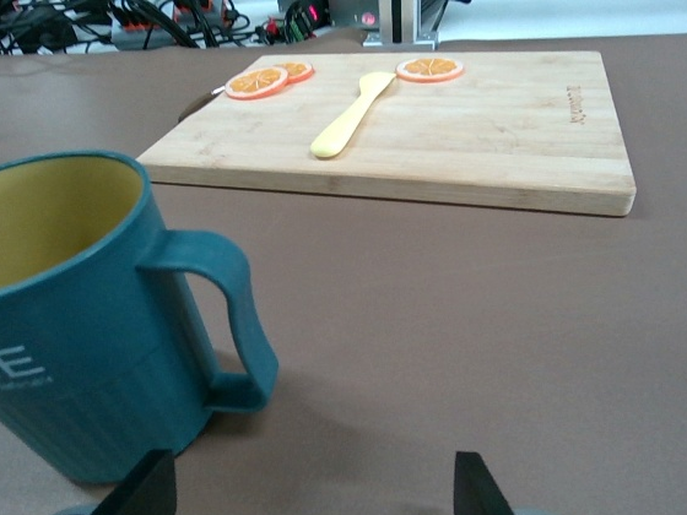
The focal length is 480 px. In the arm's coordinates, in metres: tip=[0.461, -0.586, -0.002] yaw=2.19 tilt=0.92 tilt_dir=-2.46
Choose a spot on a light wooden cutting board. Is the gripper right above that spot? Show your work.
Light wooden cutting board: pixel (519, 134)
Spot straight below the gripper: (317, 488)
Offset right in the image ~ 0.132 m
Offset up in the image ~ 0.226 m
Image right, in the arm's axes = (cos(yaw), sin(yaw)) = (cos(2.19), sin(2.19)) = (-0.580, 0.814)
Image up, in the arm's axes = (-sin(yaw), cos(yaw)) = (-0.814, -0.580)
Move = offset right * image right + offset up * image up = 0.132 * (-0.580, 0.814) + 0.226 * (-0.814, -0.580) = (-0.261, -0.024) m
Target = tip + move = (0.461, -0.586) + (-0.261, -0.024) = (0.200, -0.610) m
Length of the move = sqrt((-0.261)**2 + (-0.024)**2) = 0.262 m
Lined up (within 0.02 m)? 0.262 >= 0.02, so no
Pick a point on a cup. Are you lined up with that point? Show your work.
Cup: pixel (80, 342)
Spot straight below the gripper: (317, 488)
Offset right in the image ~ -0.055 m
Offset up in the image ~ 0.009 m
Image right, in the arm's axes = (cos(yaw), sin(yaw)) = (cos(2.19), sin(2.19)) = (-0.580, 0.814)
Image up, in the arm's axes = (-sin(yaw), cos(yaw)) = (-0.814, -0.580)
Move = offset right * image right + offset up * image up = -0.055 * (-0.580, 0.814) + 0.009 * (-0.814, -0.580) = (0.025, -0.050) m
Target = tip + move = (0.461, -0.586) + (0.025, -0.050) = (0.486, -0.636) m
Length of the move = sqrt(0.025**2 + (-0.050)**2) = 0.056 m
Lined up (within 0.02 m)? 0.056 >= 0.02, so no
